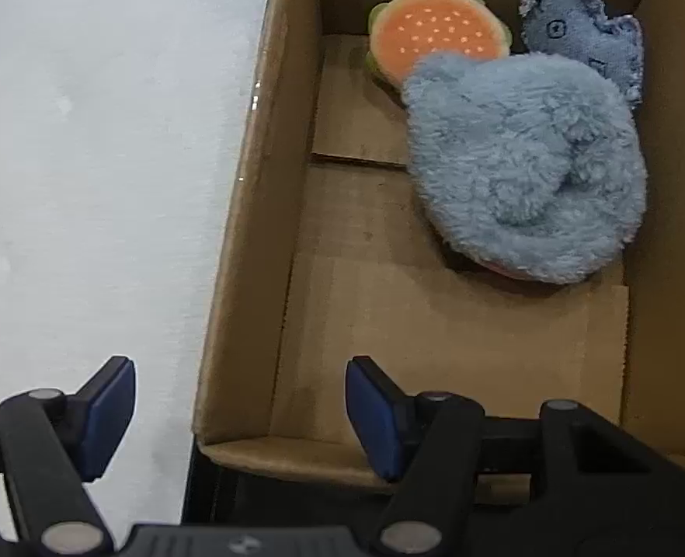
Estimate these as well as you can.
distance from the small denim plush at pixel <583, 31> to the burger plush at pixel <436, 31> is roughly six centimetres
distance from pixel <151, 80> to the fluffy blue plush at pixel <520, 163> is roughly eighteen centimetres
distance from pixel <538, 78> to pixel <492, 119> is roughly two centimetres
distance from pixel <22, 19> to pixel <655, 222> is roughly thirty-four centimetres
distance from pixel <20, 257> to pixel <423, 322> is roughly eighteen centimetres
